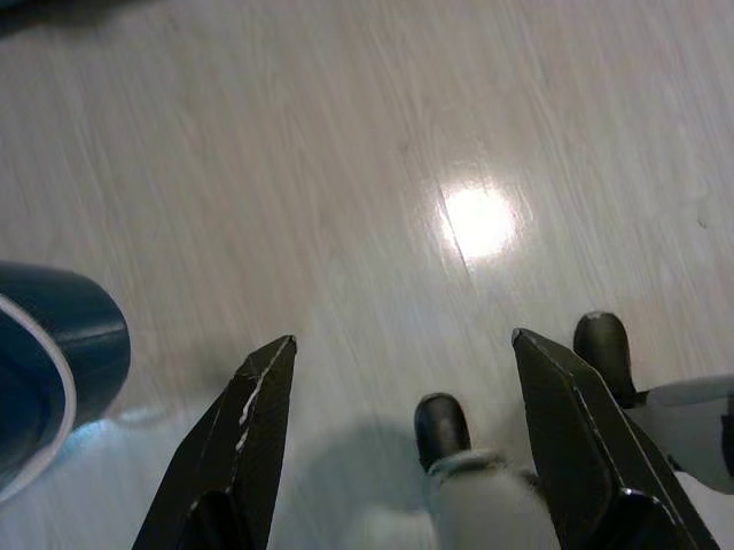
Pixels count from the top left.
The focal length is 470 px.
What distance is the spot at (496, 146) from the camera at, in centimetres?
65.9 cm from the camera.

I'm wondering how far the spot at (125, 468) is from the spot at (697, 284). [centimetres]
It's about 82.3 cm.

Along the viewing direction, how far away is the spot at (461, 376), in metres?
0.664 m, roughly.

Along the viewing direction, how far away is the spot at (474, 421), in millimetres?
That's 661 mm.

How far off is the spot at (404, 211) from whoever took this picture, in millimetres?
The camera is 669 mm from the spot at (404, 211).

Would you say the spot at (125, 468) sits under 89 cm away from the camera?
yes

